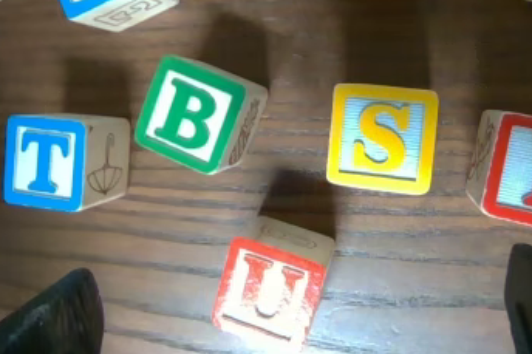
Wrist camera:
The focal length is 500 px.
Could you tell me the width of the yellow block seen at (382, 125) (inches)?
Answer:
1.1
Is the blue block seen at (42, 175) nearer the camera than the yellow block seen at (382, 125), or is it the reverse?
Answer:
yellow block
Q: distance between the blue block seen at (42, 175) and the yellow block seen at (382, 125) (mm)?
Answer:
113
